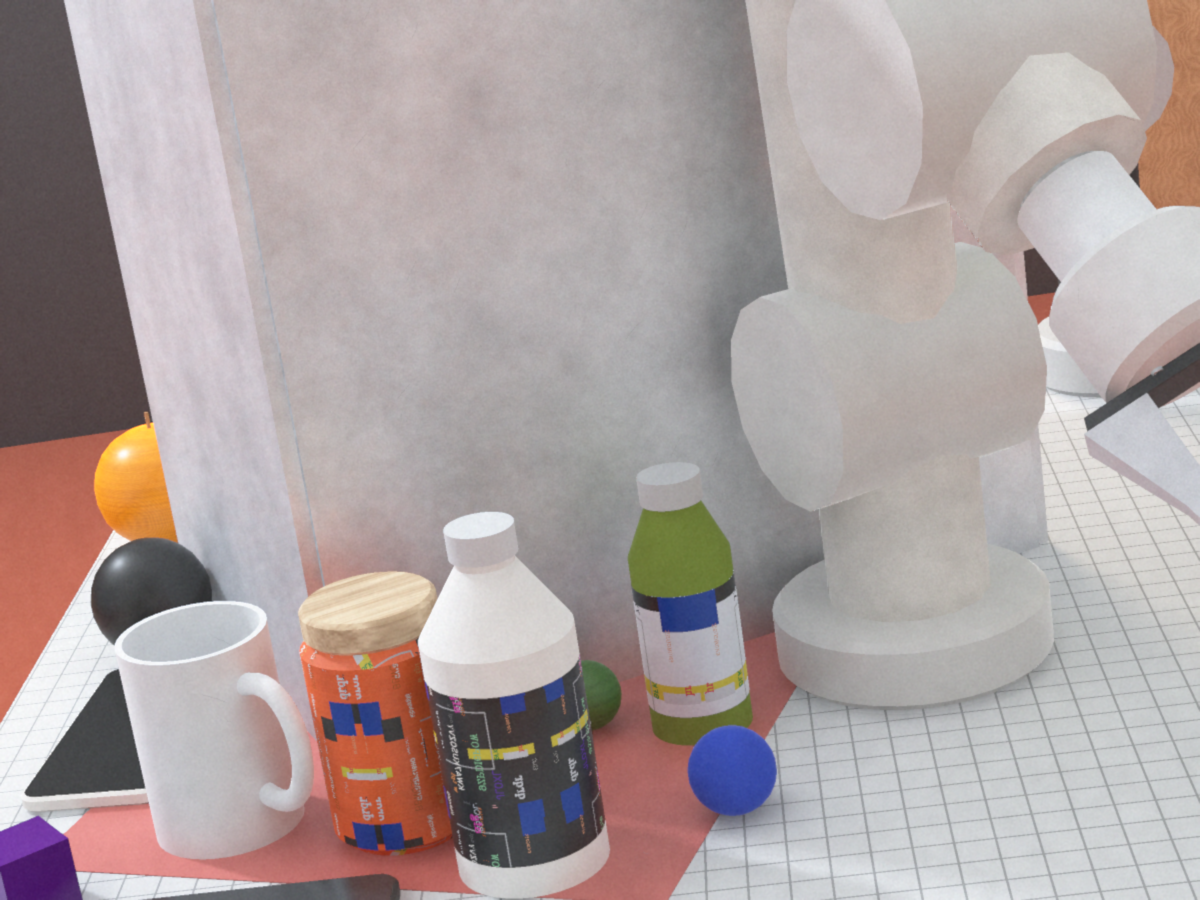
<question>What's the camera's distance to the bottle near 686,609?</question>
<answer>~1146 mm.</answer>
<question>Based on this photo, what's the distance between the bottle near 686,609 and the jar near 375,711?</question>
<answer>~160 mm.</answer>
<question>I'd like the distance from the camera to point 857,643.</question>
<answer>~1170 mm.</answer>
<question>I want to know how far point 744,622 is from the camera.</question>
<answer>~1273 mm.</answer>
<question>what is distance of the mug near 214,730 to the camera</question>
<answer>~1109 mm.</answer>
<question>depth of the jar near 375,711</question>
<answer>~1077 mm.</answer>
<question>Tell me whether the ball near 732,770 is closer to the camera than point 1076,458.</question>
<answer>Yes.</answer>
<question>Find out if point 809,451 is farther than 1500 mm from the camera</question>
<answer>No.</answer>
